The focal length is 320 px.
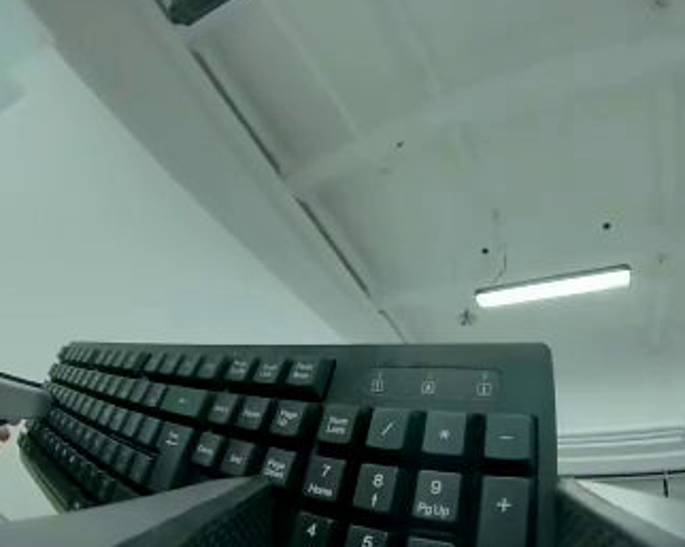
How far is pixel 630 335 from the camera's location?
7.996 ft

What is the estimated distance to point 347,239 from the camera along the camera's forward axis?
10.727 ft

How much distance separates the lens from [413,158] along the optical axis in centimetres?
243.1

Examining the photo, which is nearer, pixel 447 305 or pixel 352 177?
pixel 352 177

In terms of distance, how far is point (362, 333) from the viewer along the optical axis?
329.9 centimetres

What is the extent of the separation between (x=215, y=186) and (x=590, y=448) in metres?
3.746

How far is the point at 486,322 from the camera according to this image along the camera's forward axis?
3.305m

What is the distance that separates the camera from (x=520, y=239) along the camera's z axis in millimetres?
2524

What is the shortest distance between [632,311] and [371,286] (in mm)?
2764

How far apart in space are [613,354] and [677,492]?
154.7 cm

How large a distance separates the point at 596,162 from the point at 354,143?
177.9 centimetres

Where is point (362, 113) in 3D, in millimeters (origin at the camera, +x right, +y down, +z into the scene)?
(119, -1189, 2326)

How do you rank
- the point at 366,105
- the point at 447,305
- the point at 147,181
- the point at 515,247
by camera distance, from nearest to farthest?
the point at 147,181 → the point at 366,105 → the point at 515,247 → the point at 447,305

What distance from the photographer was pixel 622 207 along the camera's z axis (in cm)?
193.9

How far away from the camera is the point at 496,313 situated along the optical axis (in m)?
3.149

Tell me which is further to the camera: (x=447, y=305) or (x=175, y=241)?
(x=447, y=305)

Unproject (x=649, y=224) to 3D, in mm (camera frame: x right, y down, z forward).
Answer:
(2433, -505, 1889)

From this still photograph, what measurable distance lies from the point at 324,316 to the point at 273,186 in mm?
1199

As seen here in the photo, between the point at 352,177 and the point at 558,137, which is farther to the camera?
the point at 352,177

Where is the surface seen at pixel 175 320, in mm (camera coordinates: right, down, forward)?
(-914, 231, 1697)

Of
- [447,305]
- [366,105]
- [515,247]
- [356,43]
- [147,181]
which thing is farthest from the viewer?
[447,305]

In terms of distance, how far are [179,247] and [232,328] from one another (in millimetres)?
567

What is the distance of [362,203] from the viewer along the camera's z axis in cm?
291.0
